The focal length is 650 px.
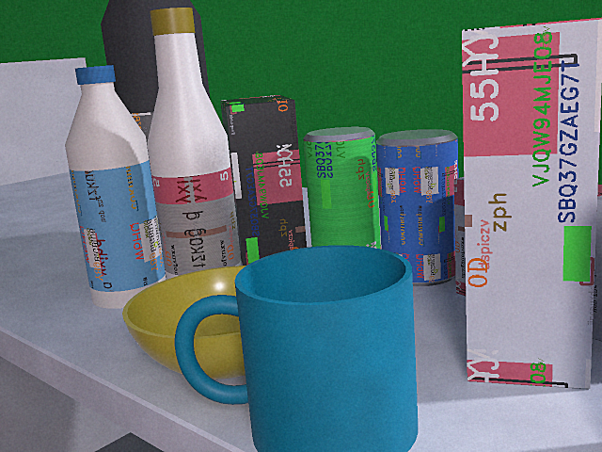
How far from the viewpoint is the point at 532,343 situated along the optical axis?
1.189ft

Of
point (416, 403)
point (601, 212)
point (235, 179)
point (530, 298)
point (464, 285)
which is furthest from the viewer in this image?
point (235, 179)

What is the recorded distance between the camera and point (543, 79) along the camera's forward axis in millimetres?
324

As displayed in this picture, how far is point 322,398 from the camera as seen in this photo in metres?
0.293

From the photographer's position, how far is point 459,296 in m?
0.508

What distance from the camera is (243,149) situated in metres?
0.592

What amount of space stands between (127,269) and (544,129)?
1.142 feet

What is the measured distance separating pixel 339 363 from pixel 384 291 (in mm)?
38

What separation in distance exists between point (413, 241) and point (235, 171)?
179 millimetres

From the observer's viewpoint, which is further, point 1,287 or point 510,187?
point 1,287

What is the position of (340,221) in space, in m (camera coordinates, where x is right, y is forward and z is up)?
(0.035, 0.582, 0.004)

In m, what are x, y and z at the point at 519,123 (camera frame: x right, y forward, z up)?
(0.113, 0.333, 0.053)

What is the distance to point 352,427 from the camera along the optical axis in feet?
0.976

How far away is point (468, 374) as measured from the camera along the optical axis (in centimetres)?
37.8

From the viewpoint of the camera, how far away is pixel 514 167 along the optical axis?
339 millimetres

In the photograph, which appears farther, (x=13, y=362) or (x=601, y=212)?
(x=13, y=362)

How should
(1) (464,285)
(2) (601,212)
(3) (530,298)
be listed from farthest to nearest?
(1) (464,285) > (2) (601,212) > (3) (530,298)

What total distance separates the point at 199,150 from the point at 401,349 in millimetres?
228

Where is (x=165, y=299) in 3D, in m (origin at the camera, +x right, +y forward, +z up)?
(-0.097, 0.460, -0.053)

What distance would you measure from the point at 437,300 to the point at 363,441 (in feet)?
0.723

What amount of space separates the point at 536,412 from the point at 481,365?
4.2 centimetres

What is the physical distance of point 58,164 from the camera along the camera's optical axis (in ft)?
4.246
